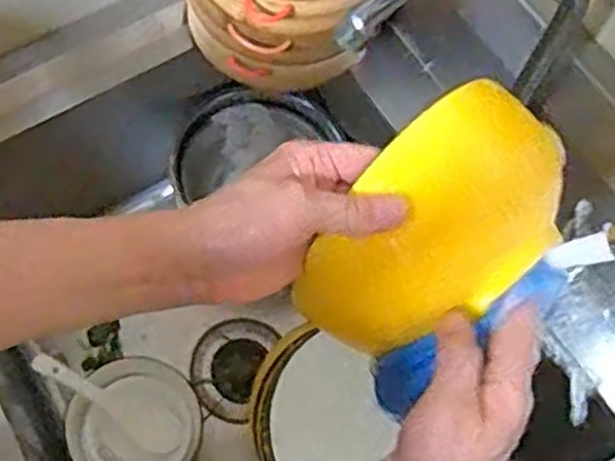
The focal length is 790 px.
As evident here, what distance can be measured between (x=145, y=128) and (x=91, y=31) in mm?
121

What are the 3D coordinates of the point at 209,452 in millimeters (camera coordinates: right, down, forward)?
(-111, 246, 885)

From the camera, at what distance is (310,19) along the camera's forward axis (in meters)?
0.61

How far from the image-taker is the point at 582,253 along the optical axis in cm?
44.3

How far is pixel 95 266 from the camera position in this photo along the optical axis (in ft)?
1.29

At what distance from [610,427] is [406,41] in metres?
0.38

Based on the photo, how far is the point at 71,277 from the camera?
15.46 inches

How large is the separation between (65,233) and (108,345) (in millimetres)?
527

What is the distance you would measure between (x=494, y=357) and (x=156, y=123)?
0.51 meters

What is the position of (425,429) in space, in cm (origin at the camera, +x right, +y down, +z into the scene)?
(5.7, 9.8, 40.5)

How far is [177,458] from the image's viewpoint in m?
0.79

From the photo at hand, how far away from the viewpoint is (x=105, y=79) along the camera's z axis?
0.75 meters

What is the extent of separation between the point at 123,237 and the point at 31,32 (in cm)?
40.1

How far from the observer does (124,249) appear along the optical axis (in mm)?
397

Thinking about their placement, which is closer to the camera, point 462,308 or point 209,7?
point 462,308

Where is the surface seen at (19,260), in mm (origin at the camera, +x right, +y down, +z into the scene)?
(-145, 15, 383)

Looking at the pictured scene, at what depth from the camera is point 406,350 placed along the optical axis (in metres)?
0.47

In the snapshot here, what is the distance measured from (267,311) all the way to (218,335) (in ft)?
0.20

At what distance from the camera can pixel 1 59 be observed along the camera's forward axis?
0.71 meters
